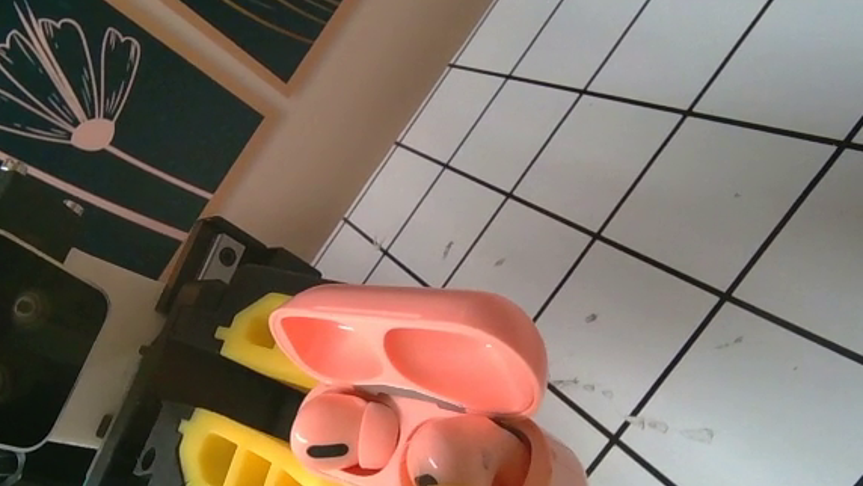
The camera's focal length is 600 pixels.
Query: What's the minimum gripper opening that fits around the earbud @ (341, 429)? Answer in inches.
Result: 0.6 inches wide.
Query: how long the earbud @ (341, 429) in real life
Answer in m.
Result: around 0.021 metres
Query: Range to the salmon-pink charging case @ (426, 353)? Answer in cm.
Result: The depth is 10.3 centimetres.
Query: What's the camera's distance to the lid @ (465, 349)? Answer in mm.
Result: About 96 millimetres.
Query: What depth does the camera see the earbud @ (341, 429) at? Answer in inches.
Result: Somewhere near 4.4 inches.
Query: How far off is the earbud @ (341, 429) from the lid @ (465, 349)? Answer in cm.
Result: Looks like 3.2 centimetres.
